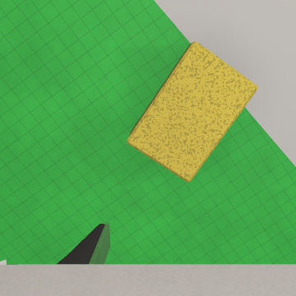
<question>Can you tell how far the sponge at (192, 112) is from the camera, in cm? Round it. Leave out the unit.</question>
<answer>30</answer>
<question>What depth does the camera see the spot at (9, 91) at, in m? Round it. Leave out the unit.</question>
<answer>0.34</answer>
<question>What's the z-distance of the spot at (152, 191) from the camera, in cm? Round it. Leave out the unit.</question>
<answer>35</answer>
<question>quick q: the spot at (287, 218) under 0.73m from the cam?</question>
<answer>Yep.</answer>
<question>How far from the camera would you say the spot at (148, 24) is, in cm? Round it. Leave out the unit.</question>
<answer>32</answer>
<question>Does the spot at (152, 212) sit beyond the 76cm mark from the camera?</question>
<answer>Nope.</answer>
